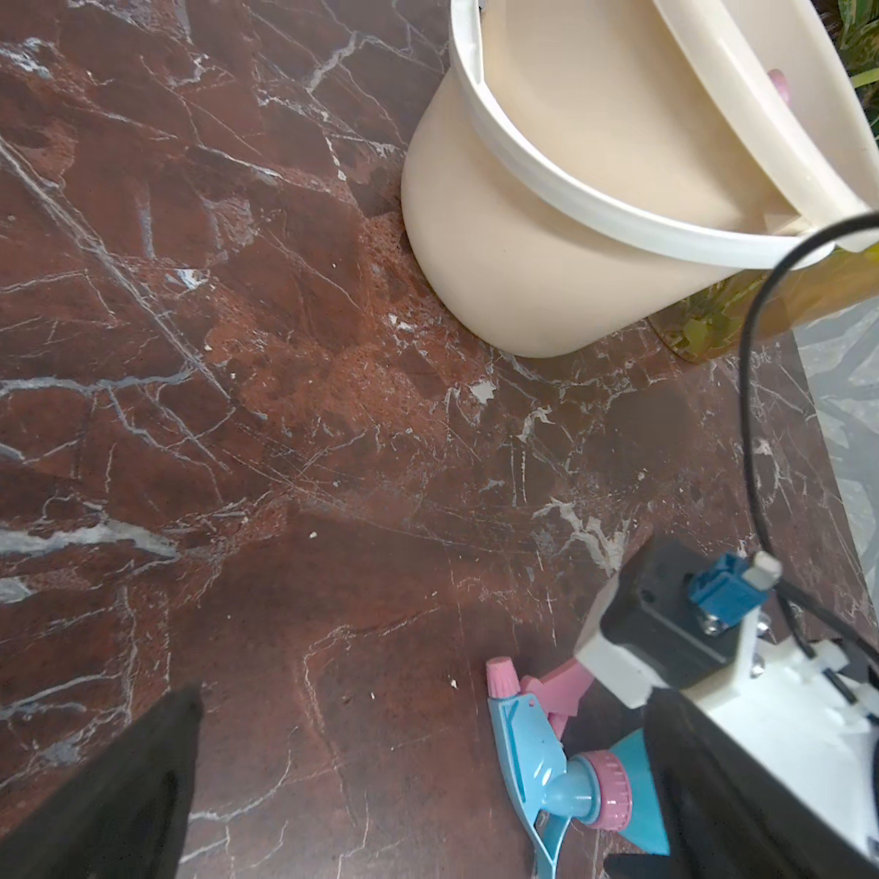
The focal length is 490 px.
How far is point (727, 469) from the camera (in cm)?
45.9
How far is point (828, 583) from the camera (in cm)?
50.9
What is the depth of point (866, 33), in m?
0.313
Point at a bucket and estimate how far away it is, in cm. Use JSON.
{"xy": [619, 169], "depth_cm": 19.5}
